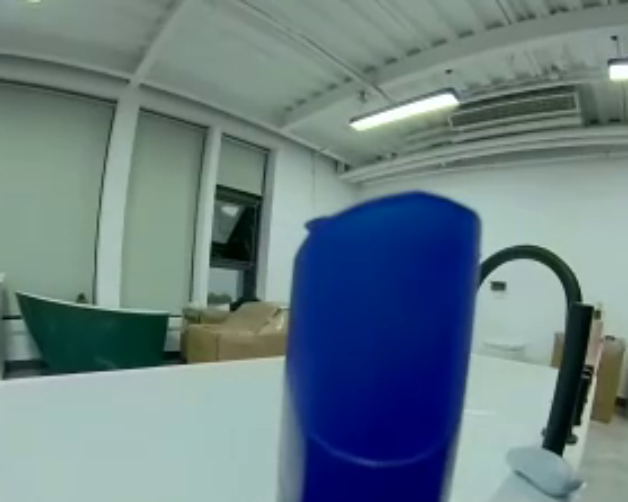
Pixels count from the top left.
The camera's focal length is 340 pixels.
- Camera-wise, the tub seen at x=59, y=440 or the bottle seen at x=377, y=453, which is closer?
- Looks like the bottle.
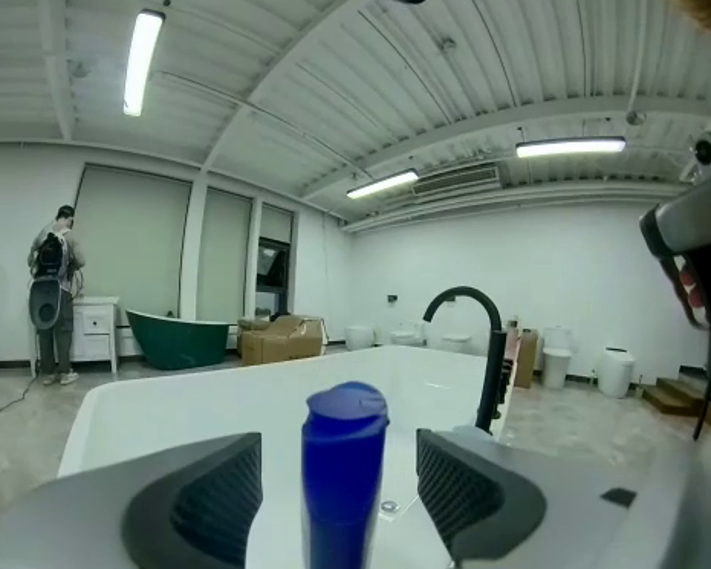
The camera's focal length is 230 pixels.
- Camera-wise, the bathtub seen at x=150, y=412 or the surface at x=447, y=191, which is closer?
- Looks like the bathtub seen at x=150, y=412.
